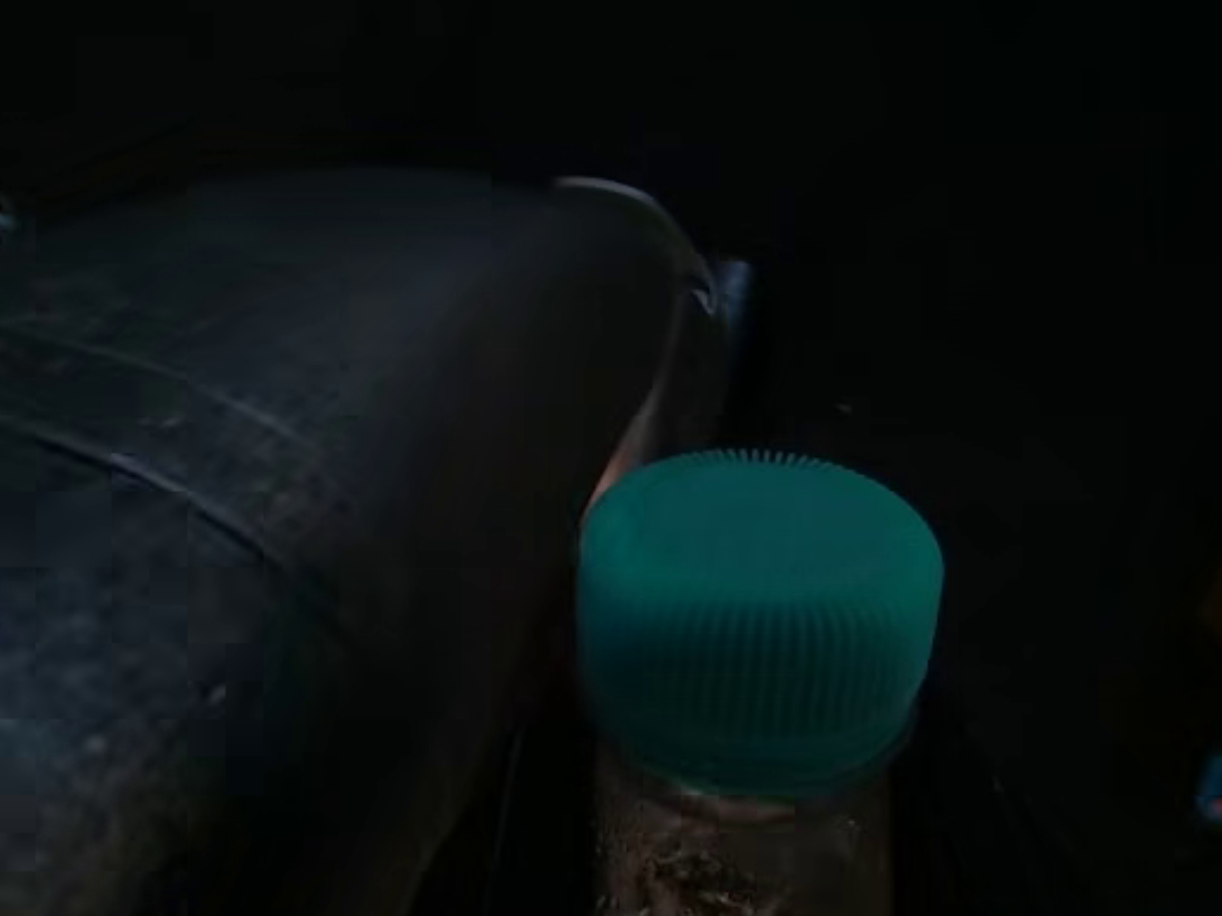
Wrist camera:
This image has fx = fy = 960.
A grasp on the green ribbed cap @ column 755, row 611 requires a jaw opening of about 27 mm.
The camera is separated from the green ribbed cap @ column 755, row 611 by 68 mm.
